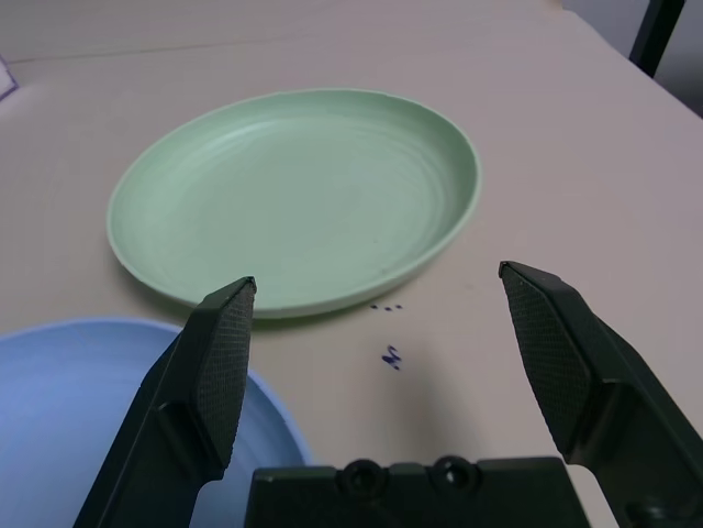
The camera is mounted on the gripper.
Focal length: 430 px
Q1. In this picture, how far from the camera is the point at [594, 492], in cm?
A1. Its depth is about 12.7 cm.

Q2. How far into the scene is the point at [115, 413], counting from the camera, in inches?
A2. It's roughly 6.0 in from the lens.

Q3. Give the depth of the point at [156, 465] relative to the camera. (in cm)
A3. 7.3 cm.

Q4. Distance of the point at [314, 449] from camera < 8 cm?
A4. No.

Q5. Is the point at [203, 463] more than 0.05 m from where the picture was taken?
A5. Yes.

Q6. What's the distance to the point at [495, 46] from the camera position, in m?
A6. Somewhere near 0.412 m.

